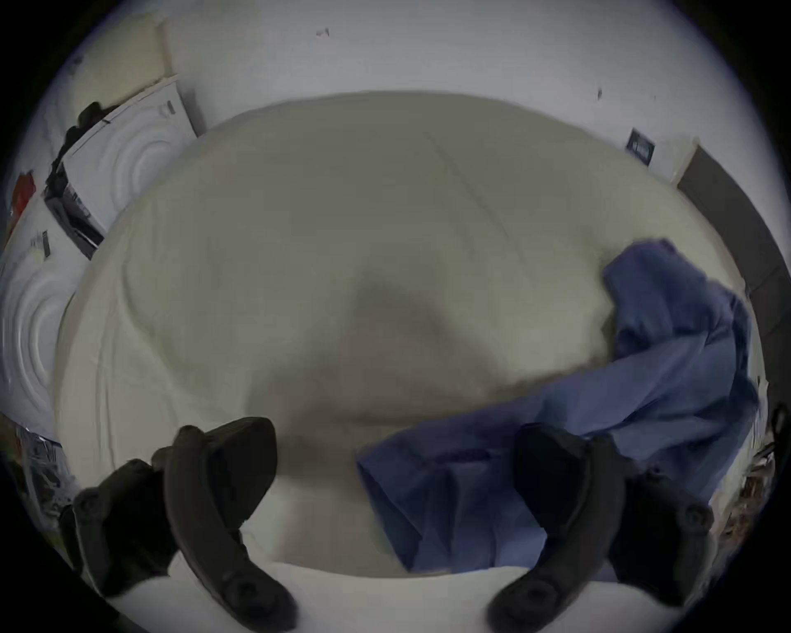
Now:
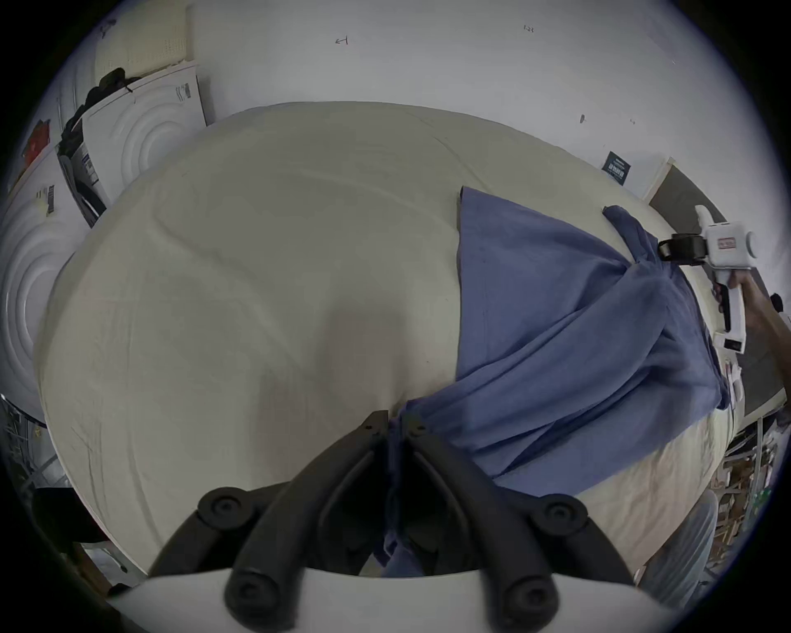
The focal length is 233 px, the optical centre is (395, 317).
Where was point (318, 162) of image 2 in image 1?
[262, 172]
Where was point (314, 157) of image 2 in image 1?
[261, 165]
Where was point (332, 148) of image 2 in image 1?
[285, 148]
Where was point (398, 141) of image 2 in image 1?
[369, 123]
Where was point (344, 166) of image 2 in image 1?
[286, 174]
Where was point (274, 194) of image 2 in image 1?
[206, 231]
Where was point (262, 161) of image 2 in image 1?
[213, 178]
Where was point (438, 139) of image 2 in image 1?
[424, 113]
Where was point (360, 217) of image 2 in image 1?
[280, 259]
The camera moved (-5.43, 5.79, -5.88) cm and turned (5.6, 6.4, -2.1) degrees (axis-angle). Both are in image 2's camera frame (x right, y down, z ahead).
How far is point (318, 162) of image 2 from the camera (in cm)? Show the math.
Same point in image 1: (262, 172)
Lens distortion: too large to triangulate
Depth by eye: about 23.8 cm
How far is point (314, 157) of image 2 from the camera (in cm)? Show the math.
Same point in image 1: (261, 165)
Lens distortion: too large to triangulate
Depth by eye: about 24.6 cm
